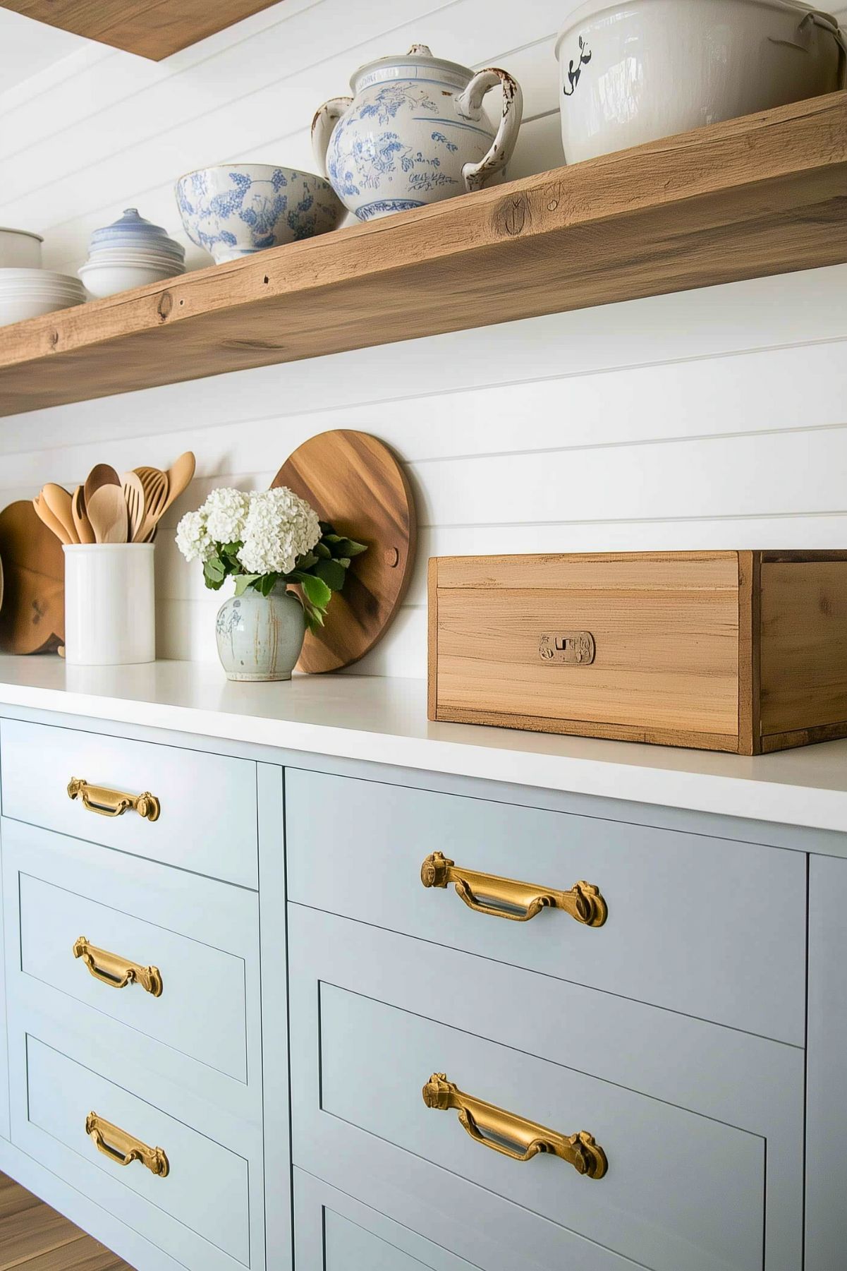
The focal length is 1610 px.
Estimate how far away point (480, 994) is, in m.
1.54
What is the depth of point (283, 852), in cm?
172.6
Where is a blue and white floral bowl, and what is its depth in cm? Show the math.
Pixel: (254, 207)
Endpoints: (179, 210), (342, 205)
Size in the image = √((342 − 179)² + (210 − 205)²) = 163 px
True size ≈ 19.9 cm
Depth = focal length × true size ÷ size in the image = 1610 × 19.9 ÷ 163 = 196.6 cm
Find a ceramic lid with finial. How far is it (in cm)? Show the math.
Pixel: (412, 70)
Endpoints: (356, 71), (469, 68)
Size in the image = √((469 − 356)² + (71 − 68)²) = 113 px
True size ≈ 12.5 cm
Depth = focal length × true size ÷ size in the image = 1610 × 12.5 ÷ 113 = 178.1 cm
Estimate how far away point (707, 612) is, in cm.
145.9
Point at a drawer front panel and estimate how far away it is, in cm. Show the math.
Pixel: (640, 876)
Endpoints: (286, 823), (804, 956)
Size in the image = √((804 − 286)² + (956 − 823)²) = 535 px
True size ≈ 48.2 cm
Depth = focal length × true size ÷ size in the image = 1610 × 48.2 ÷ 535 = 145.1 cm
